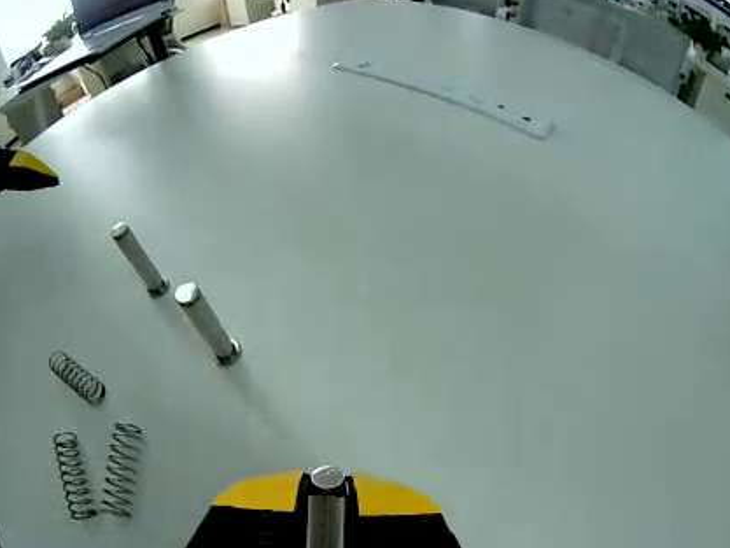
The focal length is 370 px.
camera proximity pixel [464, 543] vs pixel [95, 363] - pixel [464, 543]
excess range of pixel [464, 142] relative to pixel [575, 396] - 0.152 m
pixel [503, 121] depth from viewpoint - 0.359 m
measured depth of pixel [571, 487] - 0.144 m
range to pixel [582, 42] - 0.677 m
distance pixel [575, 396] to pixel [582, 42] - 0.924 m
